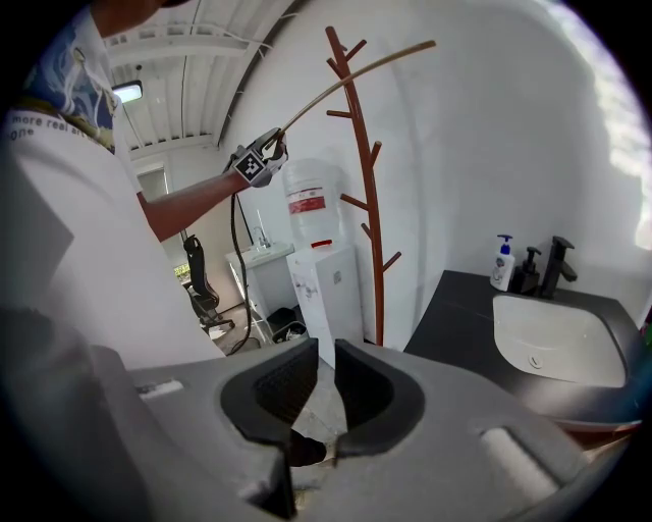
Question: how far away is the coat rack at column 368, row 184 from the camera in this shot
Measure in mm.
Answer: 403 millimeters

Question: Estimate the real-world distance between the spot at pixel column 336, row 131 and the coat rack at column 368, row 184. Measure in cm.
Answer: 50.9 centimeters

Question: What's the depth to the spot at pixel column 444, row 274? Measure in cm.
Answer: 50.9 centimeters

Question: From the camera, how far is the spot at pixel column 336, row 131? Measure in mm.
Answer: 642 millimeters

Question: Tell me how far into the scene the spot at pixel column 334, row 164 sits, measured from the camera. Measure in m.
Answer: 0.739 meters

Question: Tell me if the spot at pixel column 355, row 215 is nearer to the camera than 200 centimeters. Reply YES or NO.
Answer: YES

